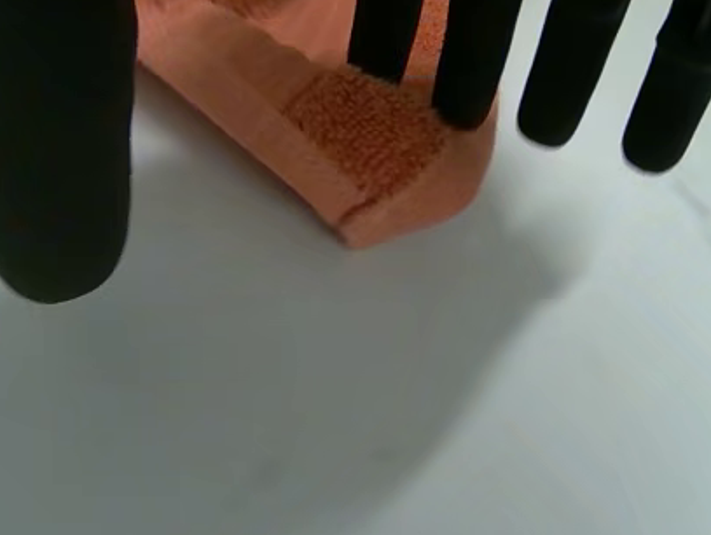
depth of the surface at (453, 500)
Roughly 0.136 m

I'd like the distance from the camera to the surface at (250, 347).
Roughly 0.134 m

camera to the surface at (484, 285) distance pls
Roughly 0.174 m

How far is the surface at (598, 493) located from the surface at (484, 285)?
Roughly 0.056 m

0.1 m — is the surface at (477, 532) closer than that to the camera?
Nope

